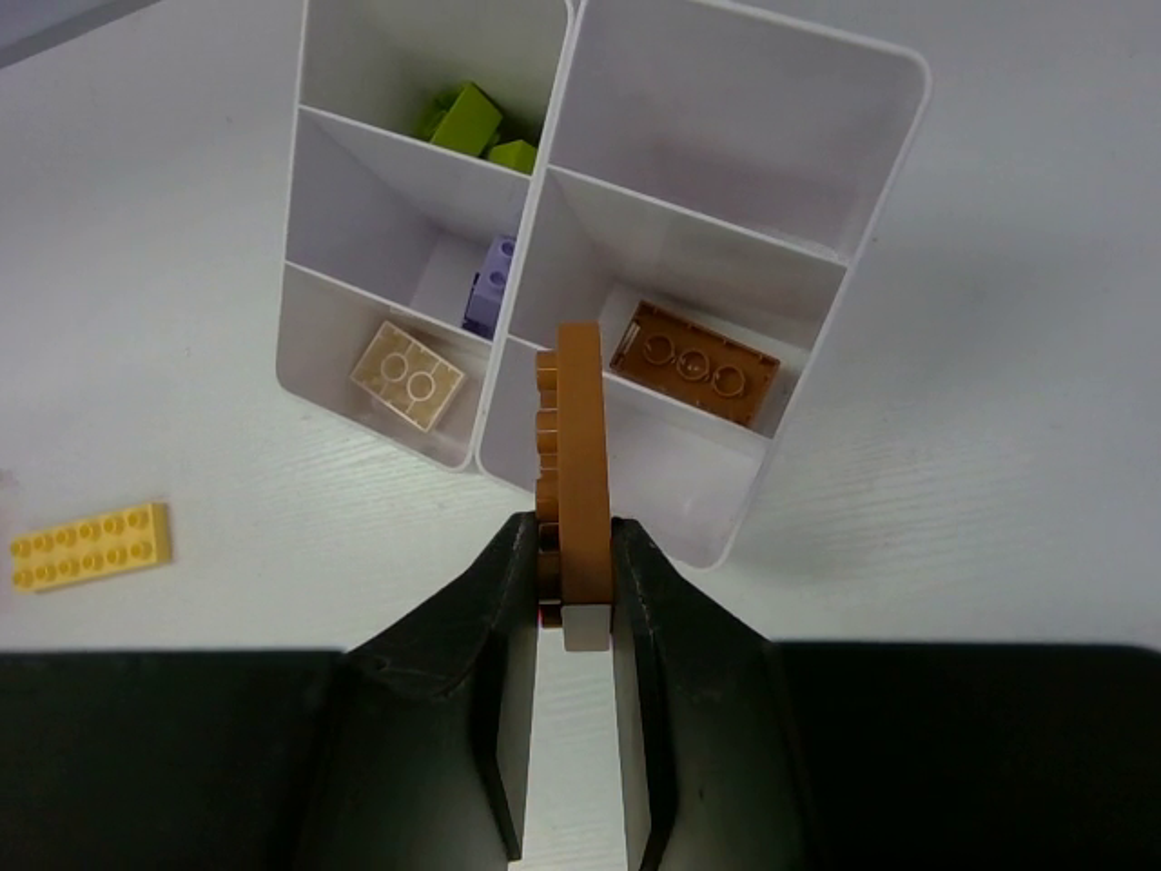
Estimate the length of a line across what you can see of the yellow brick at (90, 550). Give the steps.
Physical size ~ 3.2 cm
Endpoints: (84, 519), (97, 578)
Apparent size = sqrt((97 - 84)**2 + (578 - 519)**2) = 60 px
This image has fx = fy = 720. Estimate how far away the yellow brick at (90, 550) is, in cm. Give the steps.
Distance = focal length * physical size / apparent size = 720 * 3.2 / 60 = 38.4 cm
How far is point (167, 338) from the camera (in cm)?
38.6
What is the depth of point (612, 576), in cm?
12.4
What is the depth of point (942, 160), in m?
0.293
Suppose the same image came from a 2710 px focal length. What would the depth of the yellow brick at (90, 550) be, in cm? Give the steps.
Distance = focal length * physical size / apparent size = 2710 * 3.2 / 60 = 144.5 cm
